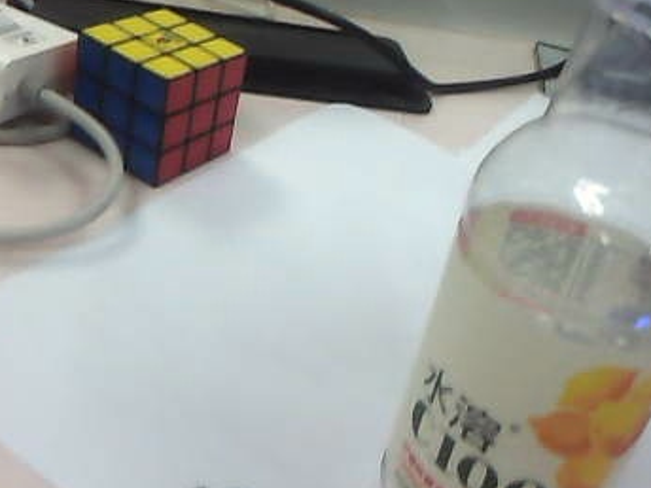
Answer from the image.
Input: What's the 3D distance point x=324, y=99 to point x=360, y=80 (cm)?
Output: Estimated: 4 cm.
Input: What is the Euclidean distance between point x=650, y=487 and point x=439, y=69 (cm)?
Output: About 34 cm.
Input: How far back from the lens is point x=650, y=487 (cm)?
Output: Roughly 32 cm from the viewpoint.
Input: Between point x=360, y=80 and point x=207, y=50, which is at greater depth?
Output: Probably point x=360, y=80.
Input: quick check: point x=525, y=226 or point x=439, y=69 closer to cam?
Output: Point x=525, y=226, by the look of it.
Input: What's the z-distance of point x=324, y=99 from the camera (cm)?
Output: I'd estimate 51 cm.
Input: Compute the depth of point x=320, y=34 in camera coordinates. Use cm.
Output: The camera is 58 cm from point x=320, y=34.
